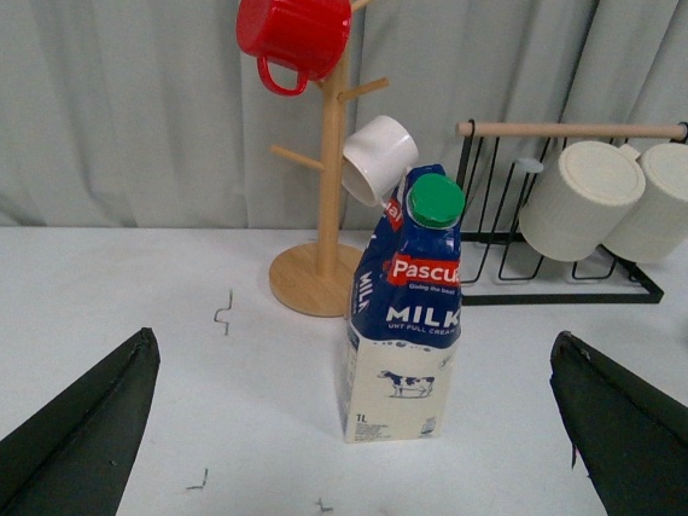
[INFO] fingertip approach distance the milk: 14.7 cm
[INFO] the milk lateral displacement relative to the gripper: right 5.5 cm
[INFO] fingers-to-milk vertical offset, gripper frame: down 13.3 cm
